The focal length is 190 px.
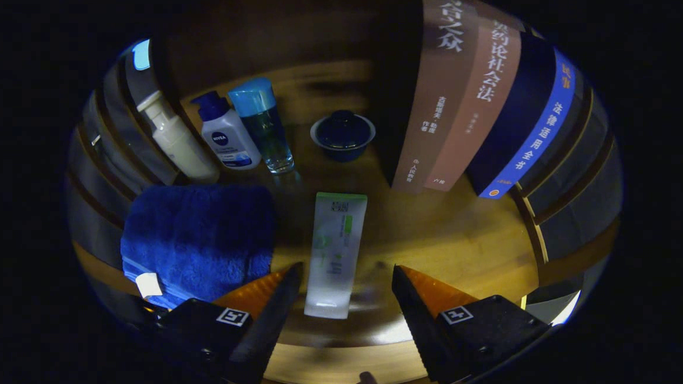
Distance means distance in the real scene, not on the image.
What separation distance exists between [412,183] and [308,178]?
0.095 metres

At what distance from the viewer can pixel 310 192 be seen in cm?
17.1

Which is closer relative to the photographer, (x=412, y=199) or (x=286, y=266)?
(x=286, y=266)

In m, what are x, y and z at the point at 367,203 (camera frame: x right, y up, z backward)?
(0.022, -0.011, -0.161)

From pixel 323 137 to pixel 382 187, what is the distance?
0.238 feet

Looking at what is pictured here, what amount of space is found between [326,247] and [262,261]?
0.052 meters

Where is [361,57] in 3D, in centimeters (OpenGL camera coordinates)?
(2.4, 19.7, -18.7)

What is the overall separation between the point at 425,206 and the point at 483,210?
6.3cm

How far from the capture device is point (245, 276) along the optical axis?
0.117 meters

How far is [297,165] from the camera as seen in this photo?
190 millimetres

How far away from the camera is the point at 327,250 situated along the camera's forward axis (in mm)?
135

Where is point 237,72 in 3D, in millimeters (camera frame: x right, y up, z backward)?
(-138, 181, -177)

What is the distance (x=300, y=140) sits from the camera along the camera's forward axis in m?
0.213

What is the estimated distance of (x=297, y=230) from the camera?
15.0 centimetres

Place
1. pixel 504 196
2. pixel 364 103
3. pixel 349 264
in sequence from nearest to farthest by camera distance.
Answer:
pixel 349 264 → pixel 504 196 → pixel 364 103

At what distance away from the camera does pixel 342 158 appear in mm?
181

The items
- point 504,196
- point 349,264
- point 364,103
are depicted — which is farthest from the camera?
point 364,103

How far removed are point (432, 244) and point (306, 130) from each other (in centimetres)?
19.8

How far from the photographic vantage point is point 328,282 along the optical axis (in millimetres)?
121

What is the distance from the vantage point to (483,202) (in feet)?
0.497

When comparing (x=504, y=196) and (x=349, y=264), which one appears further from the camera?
(x=504, y=196)

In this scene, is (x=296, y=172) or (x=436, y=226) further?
(x=296, y=172)

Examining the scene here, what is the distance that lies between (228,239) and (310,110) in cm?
21.7
